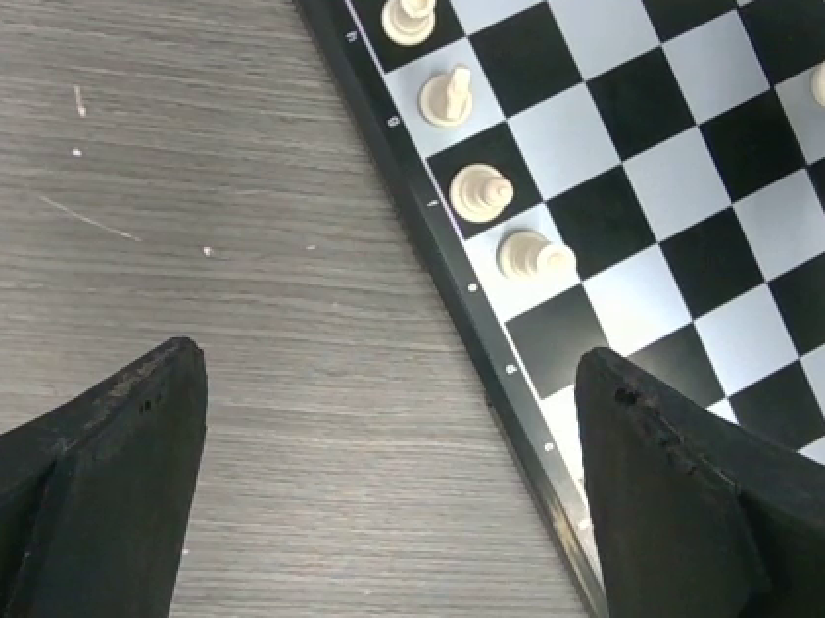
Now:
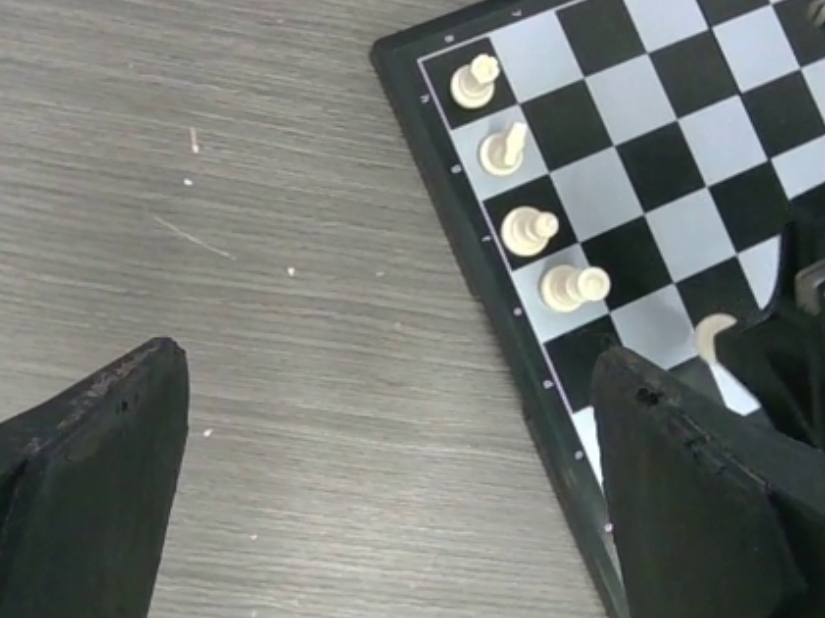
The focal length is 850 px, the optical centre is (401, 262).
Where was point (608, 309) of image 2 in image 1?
[579, 278]
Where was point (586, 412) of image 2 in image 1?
[558, 402]
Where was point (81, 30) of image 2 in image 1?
out of view
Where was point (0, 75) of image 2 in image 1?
out of view
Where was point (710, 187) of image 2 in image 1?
[701, 125]
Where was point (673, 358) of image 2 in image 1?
[656, 329]
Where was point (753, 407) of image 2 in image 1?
[749, 381]
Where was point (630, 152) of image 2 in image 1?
[603, 87]
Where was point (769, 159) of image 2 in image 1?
[772, 87]
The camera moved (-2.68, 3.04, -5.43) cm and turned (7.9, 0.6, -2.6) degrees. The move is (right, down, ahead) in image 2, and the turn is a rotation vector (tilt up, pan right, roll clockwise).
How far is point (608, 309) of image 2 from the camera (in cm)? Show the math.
Match in image 1: (579, 278)
Lens distortion: small
Without the rotation = (579, 278) rotated by (-7.9, -0.6, 2.6) degrees = (568, 404)
Parallax in y = 404 - 309 = 95 px
Pixels from centre = 404 - 262 = 142 px
Depth = (focal length * move down - pixels from centre * move ahead) / parallax = (850 * 3.04 - 142 * (-5.43)) / 95 = (2584 - (-771.06)) / 95 = 3355.06 / 95 = 35.3 cm
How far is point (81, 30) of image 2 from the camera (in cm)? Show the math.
Match in image 1: out of view, so can't triangulate
Estimated depth ≈ 34.8 cm
